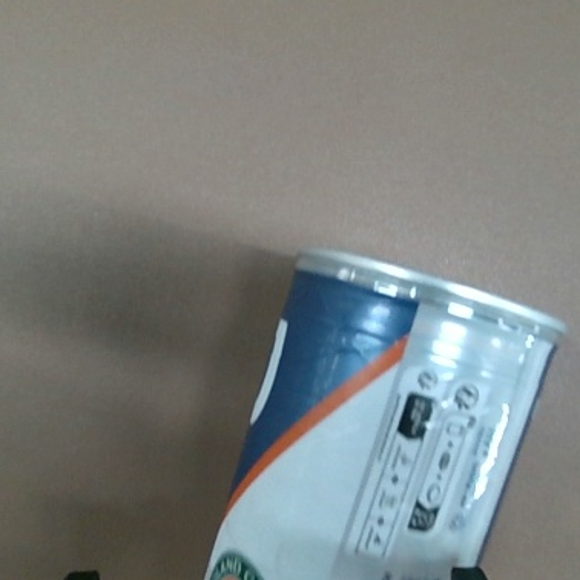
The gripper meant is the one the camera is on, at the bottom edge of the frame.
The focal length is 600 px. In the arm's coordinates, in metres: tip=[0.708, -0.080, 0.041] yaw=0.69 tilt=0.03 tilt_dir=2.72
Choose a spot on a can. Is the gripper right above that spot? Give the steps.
Can: pixel (359, 530)
Going straight down, the gripper lands at: (277, 579)
Gap right in the image ≈ 0.021 m
Gap up in the image ≈ 0.025 m
Image right, in the arm's axes = (cos(yaw), sin(yaw)) = (cos(0.69), sin(0.69)) = (0.771, 0.637)
Image up, in the arm's axes = (-sin(yaw), cos(yaw)) = (-0.637, 0.771)
Move = gap right × image right + gap up × image up = 0.021 × (0.771, 0.637) + 0.025 × (-0.637, 0.771) = (0.000, 0.033) m
Target = tip + move = (0.708, -0.080) + (0.000, 0.033) = (0.708, -0.047) m
Distance to move = √(0.000² + 0.033²) = 0.033 m
Lined up (within 0.02 m)? 0.033 ≥ 0.02, so no
